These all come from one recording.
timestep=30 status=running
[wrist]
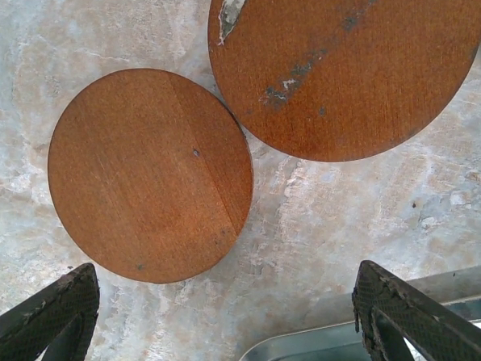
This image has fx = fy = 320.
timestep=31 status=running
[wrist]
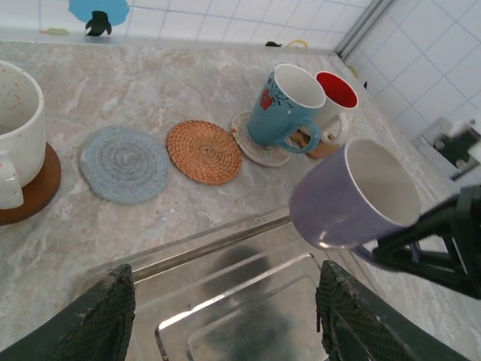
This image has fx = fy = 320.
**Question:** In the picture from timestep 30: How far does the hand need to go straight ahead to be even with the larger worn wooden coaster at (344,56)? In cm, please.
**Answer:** 6.9cm

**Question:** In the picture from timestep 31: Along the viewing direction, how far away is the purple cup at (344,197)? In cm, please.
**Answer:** 25.7cm

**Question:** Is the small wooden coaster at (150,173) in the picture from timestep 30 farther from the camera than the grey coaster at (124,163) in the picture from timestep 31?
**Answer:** no

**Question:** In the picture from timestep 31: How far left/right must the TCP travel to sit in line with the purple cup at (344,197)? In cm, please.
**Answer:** 9.8cm right

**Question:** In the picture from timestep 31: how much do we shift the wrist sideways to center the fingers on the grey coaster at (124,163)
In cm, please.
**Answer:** 11.7cm left

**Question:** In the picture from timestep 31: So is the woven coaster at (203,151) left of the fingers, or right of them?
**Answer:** left

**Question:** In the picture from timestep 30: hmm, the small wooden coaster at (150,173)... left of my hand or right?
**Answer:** left

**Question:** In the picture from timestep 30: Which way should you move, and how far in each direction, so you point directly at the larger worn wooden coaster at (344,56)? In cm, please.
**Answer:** 5.0cm right / 5.5cm up

